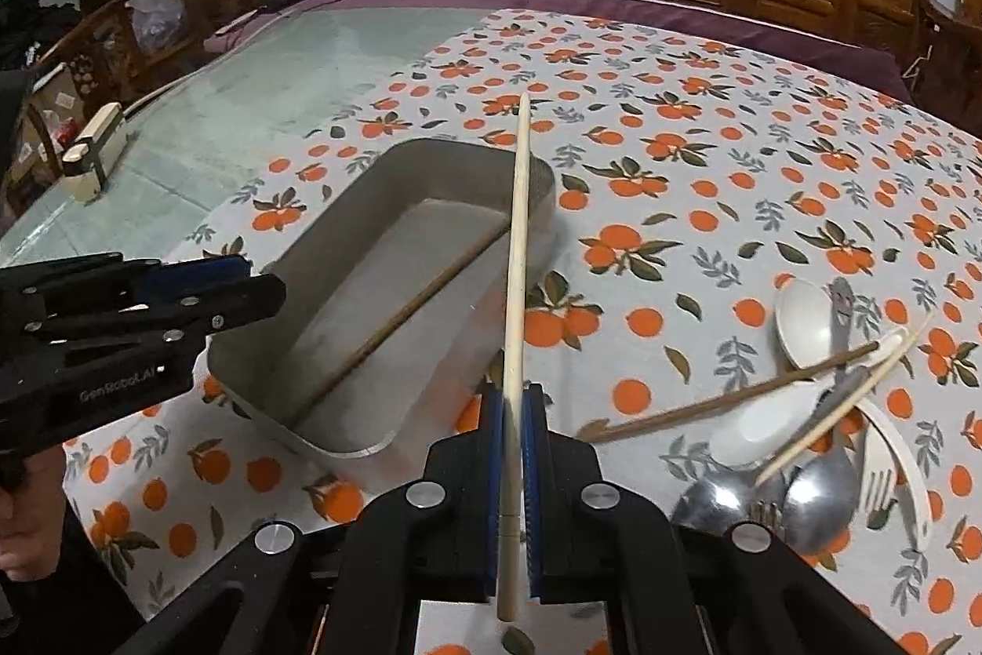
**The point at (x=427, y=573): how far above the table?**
14.5 cm

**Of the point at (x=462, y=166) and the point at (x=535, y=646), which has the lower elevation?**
the point at (x=535, y=646)

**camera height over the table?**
22.2 cm

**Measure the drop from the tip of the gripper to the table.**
10.2 cm

